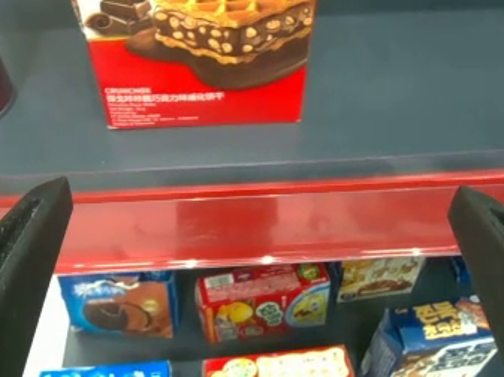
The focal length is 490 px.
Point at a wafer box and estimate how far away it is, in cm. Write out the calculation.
Position in the image: (196, 18)
Edges: (88, 40), (308, 40)
Size in pixels = 308 − 88 = 220 px
Physical size ≈ 9.5 cm
Depth = focal length × physical size ÷ size in pixels = 490 × 9.5 ÷ 220 = 21.2 cm
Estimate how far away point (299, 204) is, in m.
0.23
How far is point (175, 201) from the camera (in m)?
0.22
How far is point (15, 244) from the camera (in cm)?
9.9
